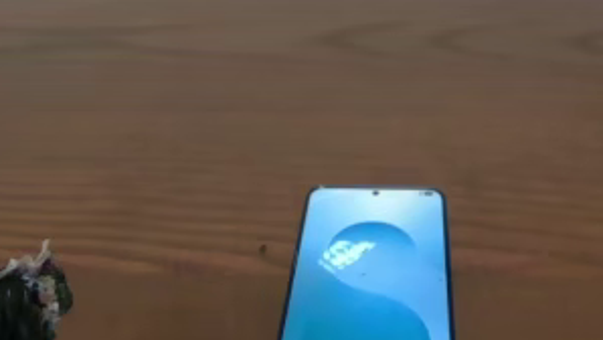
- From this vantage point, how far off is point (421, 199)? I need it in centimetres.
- It's roughly 35.4 centimetres from the lens.
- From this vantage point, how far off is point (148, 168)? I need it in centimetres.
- It's roughly 41.2 centimetres from the lens.
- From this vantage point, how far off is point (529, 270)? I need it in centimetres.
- It's roughly 32.4 centimetres from the lens.
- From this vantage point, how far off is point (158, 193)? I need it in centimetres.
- It's roughly 39.2 centimetres from the lens.
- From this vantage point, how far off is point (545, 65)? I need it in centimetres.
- It's roughly 47.9 centimetres from the lens.
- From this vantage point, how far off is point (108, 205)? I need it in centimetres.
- It's roughly 38.7 centimetres from the lens.
